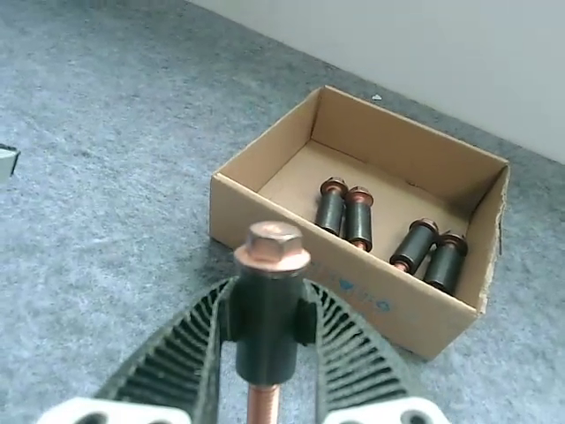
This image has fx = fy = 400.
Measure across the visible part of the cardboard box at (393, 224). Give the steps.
Physical size ≈ 15.7 cm
Edge pixels: (240, 152), (491, 271)
Size in pixels = √((491 − 240)² + (271 − 152)²) = 278 px
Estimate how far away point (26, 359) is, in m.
0.19
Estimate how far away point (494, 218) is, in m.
0.25
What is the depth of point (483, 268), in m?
0.22
